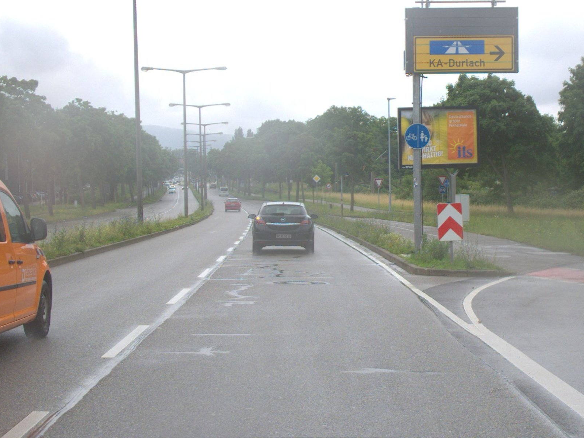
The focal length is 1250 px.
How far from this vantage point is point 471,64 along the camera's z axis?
28.7 m

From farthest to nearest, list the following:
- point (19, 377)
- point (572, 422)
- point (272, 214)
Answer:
point (272, 214) → point (19, 377) → point (572, 422)

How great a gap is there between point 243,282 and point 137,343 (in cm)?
924

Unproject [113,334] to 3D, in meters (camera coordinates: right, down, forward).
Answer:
(-1.98, 1.28, 13.90)

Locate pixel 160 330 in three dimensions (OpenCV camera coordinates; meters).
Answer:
(-1.51, 1.26, 14.35)

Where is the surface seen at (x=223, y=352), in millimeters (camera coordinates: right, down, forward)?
(-672, 1295, 12269)

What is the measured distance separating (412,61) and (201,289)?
419 inches

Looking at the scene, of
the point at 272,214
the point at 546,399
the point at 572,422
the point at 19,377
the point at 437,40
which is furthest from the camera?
the point at 272,214

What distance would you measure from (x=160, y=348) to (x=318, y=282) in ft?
33.0

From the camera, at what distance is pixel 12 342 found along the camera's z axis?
1114 centimetres

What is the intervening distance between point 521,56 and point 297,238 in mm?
8010

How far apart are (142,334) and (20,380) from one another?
351cm

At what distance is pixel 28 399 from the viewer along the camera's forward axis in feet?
31.0

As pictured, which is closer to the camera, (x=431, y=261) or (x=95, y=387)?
(x=95, y=387)

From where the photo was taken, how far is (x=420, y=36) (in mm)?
28670

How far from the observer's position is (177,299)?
18.4 metres

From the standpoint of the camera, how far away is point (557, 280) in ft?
80.0

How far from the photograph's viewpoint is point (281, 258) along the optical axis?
3082 centimetres

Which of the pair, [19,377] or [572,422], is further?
[19,377]

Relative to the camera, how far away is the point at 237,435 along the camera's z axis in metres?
8.12

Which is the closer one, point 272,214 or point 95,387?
point 95,387

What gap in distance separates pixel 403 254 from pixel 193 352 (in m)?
19.0

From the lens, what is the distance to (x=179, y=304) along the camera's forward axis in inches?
691
